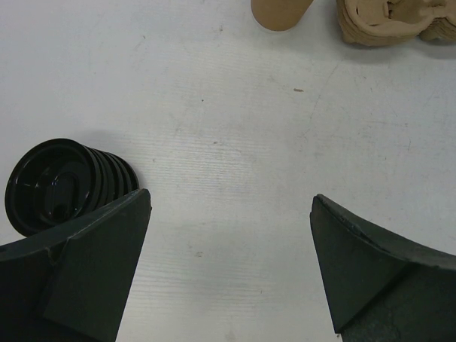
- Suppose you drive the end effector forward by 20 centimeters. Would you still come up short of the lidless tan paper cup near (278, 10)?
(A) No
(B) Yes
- B
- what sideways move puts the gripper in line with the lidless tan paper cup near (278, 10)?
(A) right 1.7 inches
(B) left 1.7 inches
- A
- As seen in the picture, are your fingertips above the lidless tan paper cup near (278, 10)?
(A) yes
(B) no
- B
